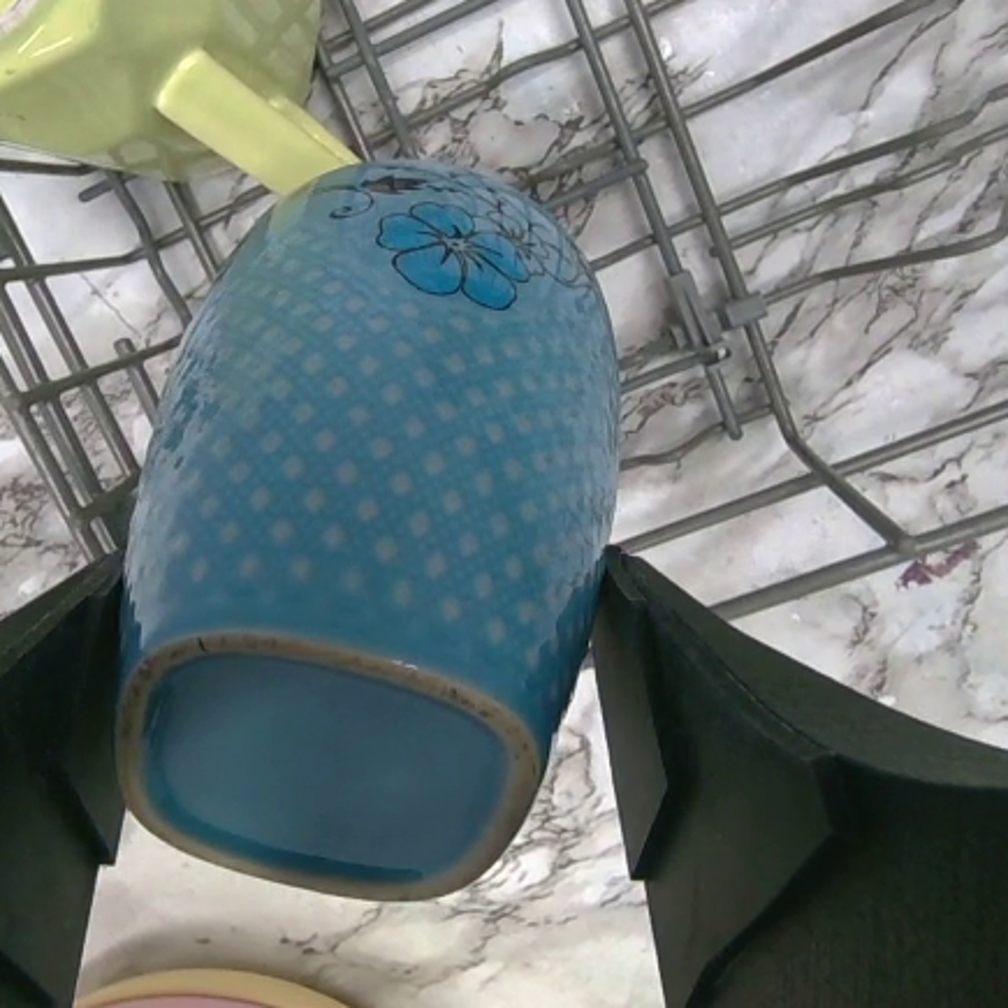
From the camera's viewpoint, on which side of the blue mug at <374, 508> is the pale yellow mug at <126, 33> not located: right or left? Right
Suppose someone stood far beyond both objects, looking straight back toward the camera. Which would be nearer to them, the pale yellow mug at <126, 33> or the blue mug at <374, 508>? The pale yellow mug
Would moving the pale yellow mug at <126, 33> a bit to the right, as the camera sees it, bring it sideways closer to the blue mug at <374, 508>? Yes
A caption banner slides in from one edge of the photo. From which edge, bottom or top, must it come to cover the blue mug at <374, 508> before the pale yellow mug at <126, 33>? Bottom
